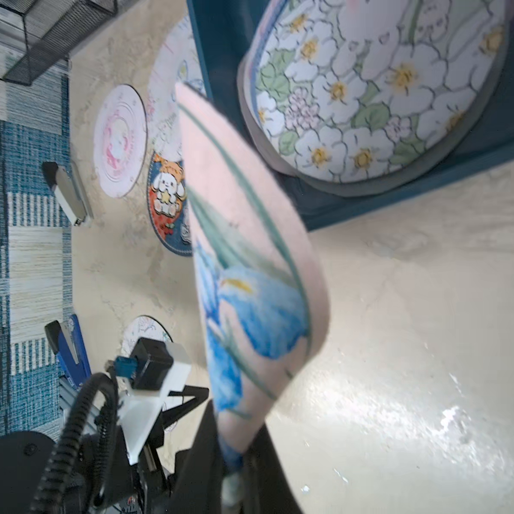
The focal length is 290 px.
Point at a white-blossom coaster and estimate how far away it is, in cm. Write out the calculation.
Position in the image: (372, 88)
Endpoints: (239, 98), (488, 98)
Span in the image = 488 - 239 = 249 px
Physical span ~ 20.3 cm
Depth = focal length * physical span / span in the image = 290 * 20.3 / 249 = 23.6 cm
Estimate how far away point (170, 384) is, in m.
0.264
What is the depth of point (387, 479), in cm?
25.9
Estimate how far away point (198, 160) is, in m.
0.068
